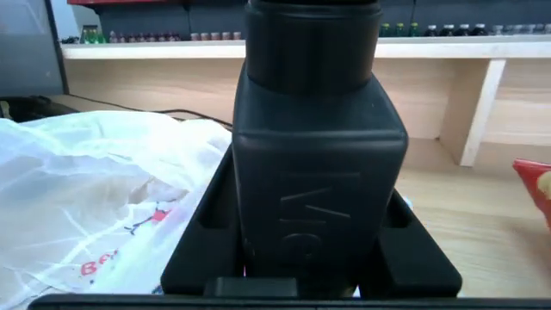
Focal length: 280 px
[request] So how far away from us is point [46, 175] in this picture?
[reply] Approximately 323 mm
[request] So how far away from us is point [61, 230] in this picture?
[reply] Approximately 313 mm
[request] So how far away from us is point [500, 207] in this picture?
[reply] Approximately 335 mm
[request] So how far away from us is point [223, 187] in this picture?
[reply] Approximately 92 mm
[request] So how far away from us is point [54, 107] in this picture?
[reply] Approximately 642 mm
